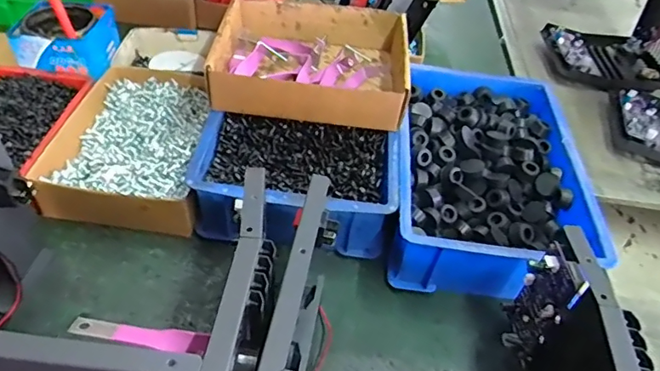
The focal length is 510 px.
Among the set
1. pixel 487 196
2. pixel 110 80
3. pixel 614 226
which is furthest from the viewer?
pixel 614 226

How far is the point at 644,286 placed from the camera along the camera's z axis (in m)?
0.662

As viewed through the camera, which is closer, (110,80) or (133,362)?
(133,362)

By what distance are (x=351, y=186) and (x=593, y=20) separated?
0.919 meters

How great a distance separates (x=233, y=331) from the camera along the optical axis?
0.305 m

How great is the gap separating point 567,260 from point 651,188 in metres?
0.403

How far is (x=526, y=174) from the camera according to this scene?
57.2 cm

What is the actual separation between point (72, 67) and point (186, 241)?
0.272m

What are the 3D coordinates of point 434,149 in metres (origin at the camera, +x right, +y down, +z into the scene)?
(0.121, -0.042, 0.590)

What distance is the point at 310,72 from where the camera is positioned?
0.628m

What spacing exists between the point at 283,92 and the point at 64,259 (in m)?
0.275

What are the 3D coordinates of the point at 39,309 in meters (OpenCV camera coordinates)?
(-0.261, 0.111, 0.456)

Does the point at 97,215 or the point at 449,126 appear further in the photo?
the point at 449,126

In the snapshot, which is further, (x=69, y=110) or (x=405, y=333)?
(x=69, y=110)

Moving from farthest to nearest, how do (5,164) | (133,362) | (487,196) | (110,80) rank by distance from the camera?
(110,80) → (487,196) → (5,164) → (133,362)

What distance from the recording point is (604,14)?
1191mm

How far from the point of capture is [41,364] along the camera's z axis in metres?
0.292

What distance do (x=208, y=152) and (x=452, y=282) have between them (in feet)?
0.925

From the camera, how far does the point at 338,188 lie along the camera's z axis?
532 millimetres

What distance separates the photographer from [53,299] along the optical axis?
1.524ft

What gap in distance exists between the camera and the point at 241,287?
1.069ft

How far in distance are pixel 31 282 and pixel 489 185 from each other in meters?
0.473

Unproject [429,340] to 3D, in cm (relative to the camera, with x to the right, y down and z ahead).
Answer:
(9.5, 14.8, 48.6)
